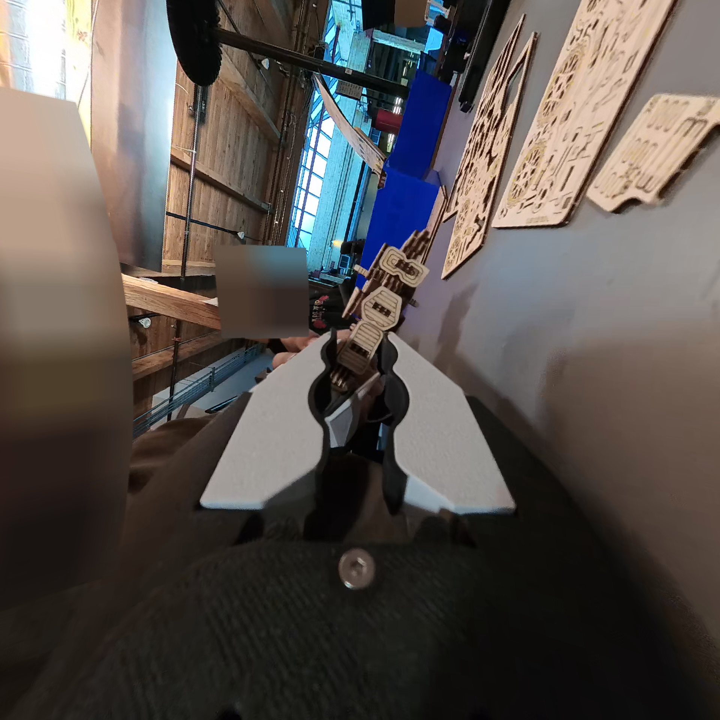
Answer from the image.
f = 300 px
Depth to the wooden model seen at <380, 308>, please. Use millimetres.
153
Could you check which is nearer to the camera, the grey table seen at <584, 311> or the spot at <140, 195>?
grey table seen at <584, 311>
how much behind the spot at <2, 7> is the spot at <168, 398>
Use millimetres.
2776
